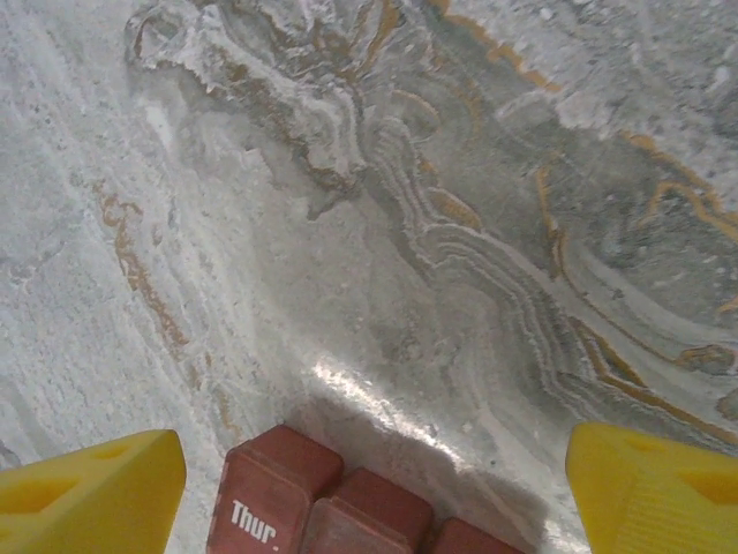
pixel [597, 121] camera depth - 4 inches
distance camera to pixel [262, 426] - 6 inches
camera depth of pixel [226, 392] - 6 inches
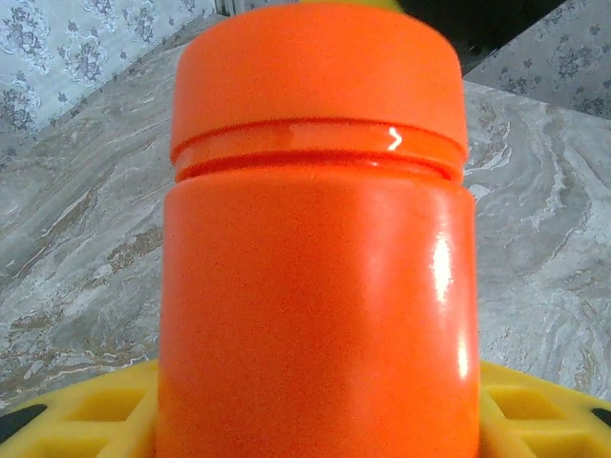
pixel [23, 19] camera depth - 16 inches
distance camera to pixel [154, 281] - 14 inches
camera depth of pixel [484, 279] - 14 inches
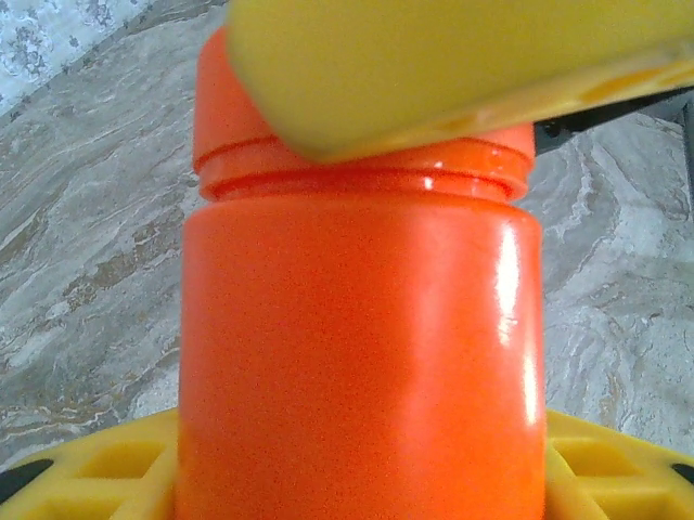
pixel [71, 350] camera depth - 12 inches
distance camera to pixel [384, 341] - 2 inches
camera depth of pixel [585, 386] - 13 inches
